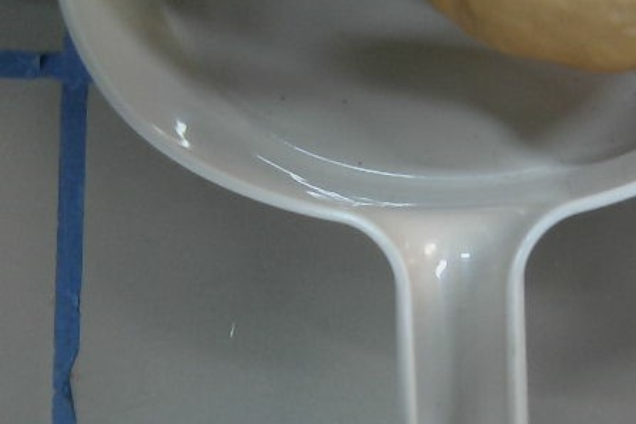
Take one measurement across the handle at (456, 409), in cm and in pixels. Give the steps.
True size ≈ 2.7 cm
Edges: (403, 409), (525, 409)
Size in the image = 525 − 403 = 122 px
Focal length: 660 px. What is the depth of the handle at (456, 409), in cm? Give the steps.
Distance from the camera = focal length × true size ÷ size in the image = 660 × 2.7 ÷ 122 = 14.6 cm
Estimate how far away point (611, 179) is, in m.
0.165
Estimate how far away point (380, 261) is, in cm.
22.4
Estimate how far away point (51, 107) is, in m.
0.236
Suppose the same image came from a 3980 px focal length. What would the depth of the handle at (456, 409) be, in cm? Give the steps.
Distance from the camera = focal length × true size ÷ size in the image = 3980 × 2.7 ÷ 122 = 88.1 cm
